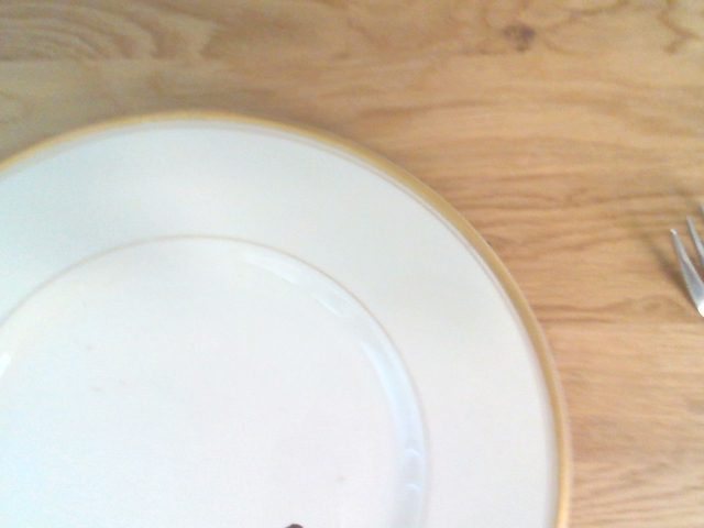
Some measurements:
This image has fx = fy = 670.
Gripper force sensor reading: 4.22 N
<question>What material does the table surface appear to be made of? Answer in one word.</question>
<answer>Wood</answer>
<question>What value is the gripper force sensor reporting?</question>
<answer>The gripper force sensor is reporting 4.22 N.</answer>
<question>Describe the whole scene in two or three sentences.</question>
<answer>A glossy white plate with a gold rim sits on a light brown wooden surface, partly cut off by the left and bottom edges of the photo. At the right edge, the tines of a metal fork are just in view.</answer>
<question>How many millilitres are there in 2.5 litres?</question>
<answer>There are 2,500 millilitres in 2.5 litres.</answer>
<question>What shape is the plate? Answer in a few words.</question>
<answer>Round, like a circle</answer>
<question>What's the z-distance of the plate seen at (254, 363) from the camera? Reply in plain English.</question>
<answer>The camera is 24 cm from the plate seen at (254, 363).</answer>
